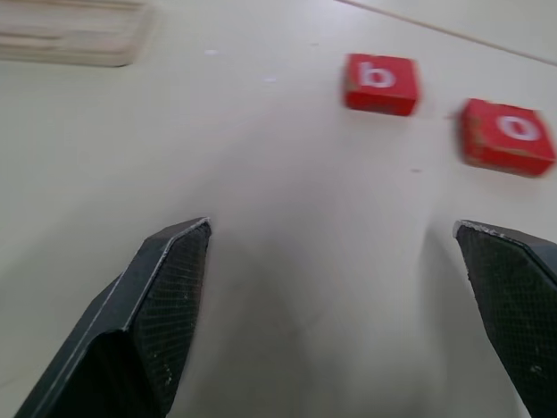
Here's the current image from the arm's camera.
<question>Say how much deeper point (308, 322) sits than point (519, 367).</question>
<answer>2.2 centimeters.</answer>
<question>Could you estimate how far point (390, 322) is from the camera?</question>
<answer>9.7 centimeters.</answer>
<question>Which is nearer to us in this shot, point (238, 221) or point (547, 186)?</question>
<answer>Point (238, 221).</answer>
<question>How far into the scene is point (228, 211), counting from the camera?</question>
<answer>11.3 centimeters.</answer>
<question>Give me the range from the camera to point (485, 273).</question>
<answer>8.7 centimeters.</answer>
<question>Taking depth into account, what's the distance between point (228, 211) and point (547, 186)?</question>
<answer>12.1 centimeters.</answer>
